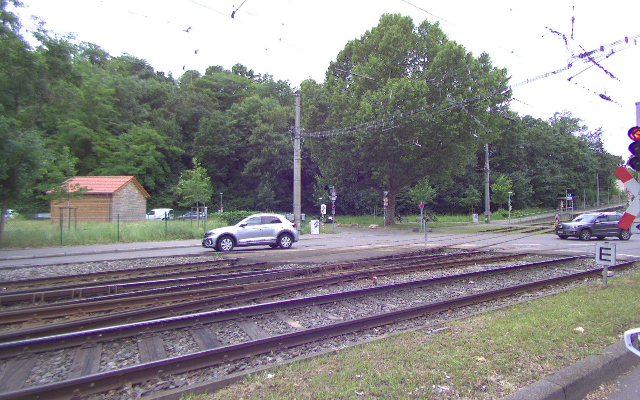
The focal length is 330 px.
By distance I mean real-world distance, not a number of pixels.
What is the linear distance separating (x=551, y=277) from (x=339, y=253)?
6.22 meters

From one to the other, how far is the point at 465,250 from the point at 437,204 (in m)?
52.2

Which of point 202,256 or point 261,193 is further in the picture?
point 261,193

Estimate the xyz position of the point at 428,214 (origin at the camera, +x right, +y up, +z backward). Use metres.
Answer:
(16.52, -1.83, -51.29)

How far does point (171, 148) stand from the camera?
5126 cm

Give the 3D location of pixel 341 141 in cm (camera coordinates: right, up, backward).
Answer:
(210, 633, -3564)

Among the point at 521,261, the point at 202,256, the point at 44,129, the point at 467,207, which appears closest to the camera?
the point at 521,261

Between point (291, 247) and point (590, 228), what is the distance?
61.4 ft

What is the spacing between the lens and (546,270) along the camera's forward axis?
916 cm

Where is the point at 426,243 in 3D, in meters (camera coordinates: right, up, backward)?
(4.98, -1.88, -15.74)

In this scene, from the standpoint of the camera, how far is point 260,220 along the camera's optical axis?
14234 mm

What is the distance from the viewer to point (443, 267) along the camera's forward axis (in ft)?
32.6

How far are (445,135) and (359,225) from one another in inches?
476

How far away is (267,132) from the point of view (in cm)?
5100

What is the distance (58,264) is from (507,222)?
4304 cm

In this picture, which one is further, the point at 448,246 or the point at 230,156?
the point at 230,156

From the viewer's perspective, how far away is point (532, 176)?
60.8m

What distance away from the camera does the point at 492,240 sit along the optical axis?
56.6 ft

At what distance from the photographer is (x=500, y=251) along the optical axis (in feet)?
41.8

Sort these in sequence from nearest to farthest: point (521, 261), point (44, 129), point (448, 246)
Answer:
1. point (521, 261)
2. point (448, 246)
3. point (44, 129)

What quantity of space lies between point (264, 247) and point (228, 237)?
62.6 inches

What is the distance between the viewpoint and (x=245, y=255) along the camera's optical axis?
1139 cm

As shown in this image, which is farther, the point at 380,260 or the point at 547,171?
the point at 547,171
